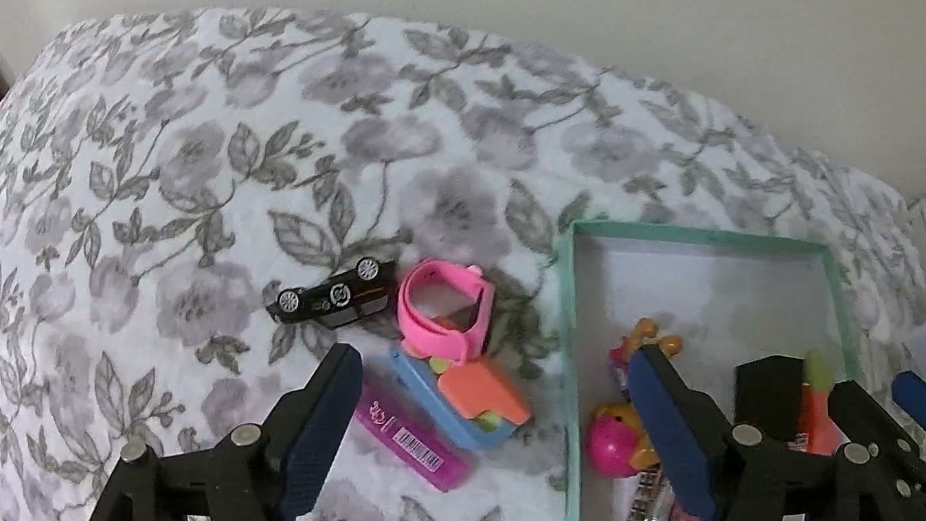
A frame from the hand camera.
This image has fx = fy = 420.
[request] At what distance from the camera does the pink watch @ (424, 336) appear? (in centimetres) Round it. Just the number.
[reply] 19
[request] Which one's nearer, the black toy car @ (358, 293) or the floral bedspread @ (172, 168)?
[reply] black toy car
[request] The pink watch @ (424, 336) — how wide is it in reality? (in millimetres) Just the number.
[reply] 45
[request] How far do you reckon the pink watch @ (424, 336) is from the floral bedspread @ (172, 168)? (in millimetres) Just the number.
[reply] 237
